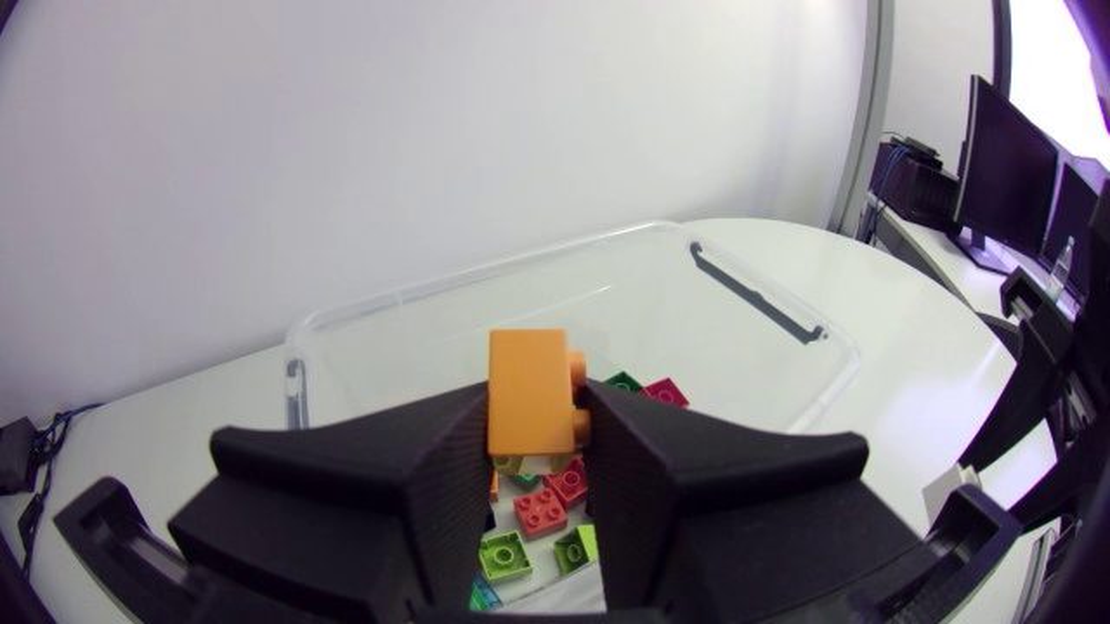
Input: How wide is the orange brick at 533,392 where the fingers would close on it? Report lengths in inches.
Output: approx. 0.8 in
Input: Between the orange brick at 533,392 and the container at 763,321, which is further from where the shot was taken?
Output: the container
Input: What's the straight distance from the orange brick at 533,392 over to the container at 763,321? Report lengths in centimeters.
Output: approx. 21.1 cm
